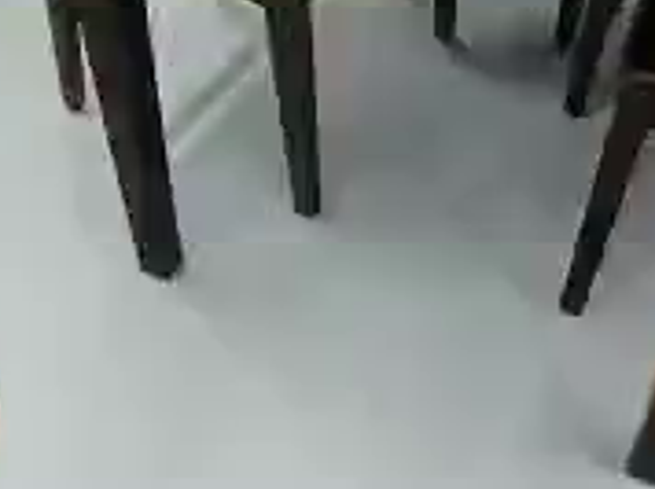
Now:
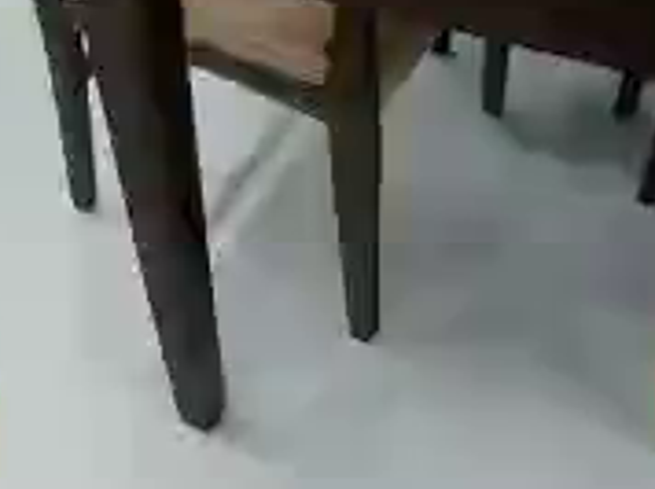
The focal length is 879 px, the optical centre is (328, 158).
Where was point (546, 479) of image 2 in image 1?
[449, 322]
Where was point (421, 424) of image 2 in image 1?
[347, 278]
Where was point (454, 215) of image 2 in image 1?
[397, 118]
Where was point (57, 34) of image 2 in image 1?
out of view
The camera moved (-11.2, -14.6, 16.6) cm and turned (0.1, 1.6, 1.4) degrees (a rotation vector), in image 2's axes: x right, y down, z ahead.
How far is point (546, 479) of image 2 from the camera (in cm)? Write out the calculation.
Same point in image 1: (449, 322)
Lens distortion: small
Corrected for the turn = (449, 322) rotated by (-0.1, -1.6, -1.4) degrees = (428, 320)
Disparity in y = 320 − 479 = -159 px
Pixels from centre = 320 − 158 = 162 px
Depth = (focal length × move down − pixels from centre × move ahead) ÷ disparity = (879 × (-14.6) − 162 × 16.6) ÷ (-159) = (-12833.4 − 2689.2) ÷ (-159) = -15522.6 ÷ (-159) = 97.6 cm
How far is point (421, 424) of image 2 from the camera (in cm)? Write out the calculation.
Same point in image 1: (347, 278)
Lens distortion: small
Corrected for the turn = (347, 278) rotated by (-0.1, -1.6, -1.4) degrees = (325, 279)
Disparity in y = 279 − 424 = -145 px
Pixels from centre = 279 − 158 = 121 px
Depth = (focal length × move down − pixels from centre × move ahead) ÷ disparity = (879 × (-14.6) − 121 × 16.6) ÷ (-145) = (-12833.4 − 2008.6) ÷ (-145) = -14842 ÷ (-145) = 102.4 cm
